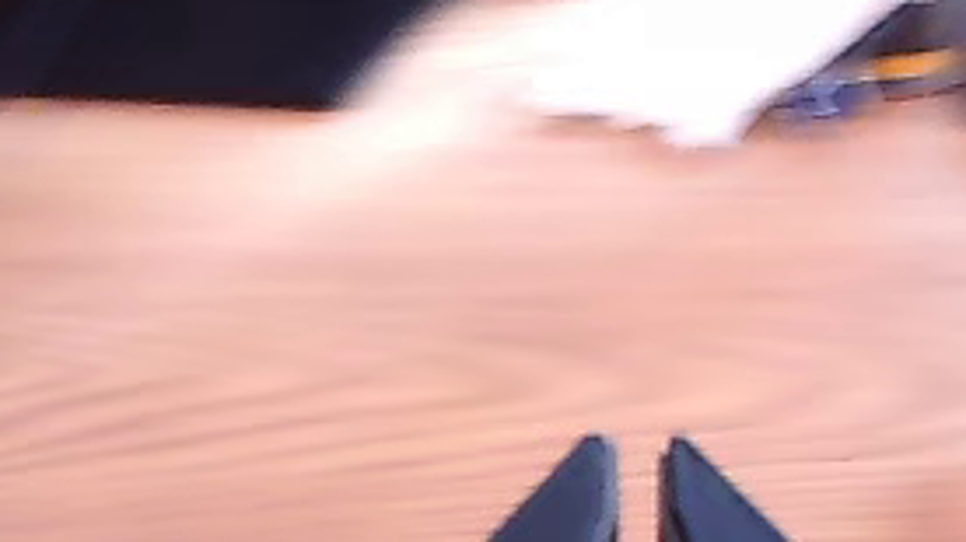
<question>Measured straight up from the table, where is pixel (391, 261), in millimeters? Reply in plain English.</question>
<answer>It's 0 mm up.</answer>
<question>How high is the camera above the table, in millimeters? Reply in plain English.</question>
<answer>The camera is at 225 mm.</answer>
